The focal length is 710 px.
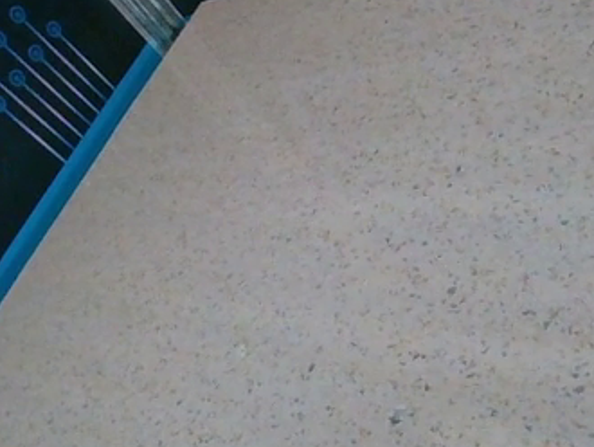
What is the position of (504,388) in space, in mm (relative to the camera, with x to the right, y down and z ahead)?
(91, 73, 313)

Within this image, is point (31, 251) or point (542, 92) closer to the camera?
point (542, 92)

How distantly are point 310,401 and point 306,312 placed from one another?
0.196 feet

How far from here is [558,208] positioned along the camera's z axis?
35.9 centimetres

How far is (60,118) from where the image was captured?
2.596 ft

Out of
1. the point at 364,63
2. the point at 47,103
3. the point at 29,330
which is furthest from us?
the point at 47,103

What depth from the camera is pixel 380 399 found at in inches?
13.59

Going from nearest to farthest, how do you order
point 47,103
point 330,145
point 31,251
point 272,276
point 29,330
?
point 272,276
point 330,145
point 29,330
point 31,251
point 47,103

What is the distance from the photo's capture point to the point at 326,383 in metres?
0.370

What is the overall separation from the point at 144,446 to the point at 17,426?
0.150 meters

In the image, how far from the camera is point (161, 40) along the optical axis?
872 mm

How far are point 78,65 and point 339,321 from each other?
0.552 meters

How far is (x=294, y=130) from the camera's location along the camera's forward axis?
543mm

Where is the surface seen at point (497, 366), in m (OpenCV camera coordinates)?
(0.090, 0.065, 0.322)

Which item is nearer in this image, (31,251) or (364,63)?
(364,63)

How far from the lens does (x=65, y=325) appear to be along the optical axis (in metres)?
0.558

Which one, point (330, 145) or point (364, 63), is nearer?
point (330, 145)

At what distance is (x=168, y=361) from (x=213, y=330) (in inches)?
1.50

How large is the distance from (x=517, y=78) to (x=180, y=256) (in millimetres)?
260

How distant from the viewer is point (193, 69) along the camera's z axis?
0.722 meters

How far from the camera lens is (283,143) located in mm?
540

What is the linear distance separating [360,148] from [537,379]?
0.713ft

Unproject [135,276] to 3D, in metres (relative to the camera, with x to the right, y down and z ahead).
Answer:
(-0.126, 0.042, 0.543)
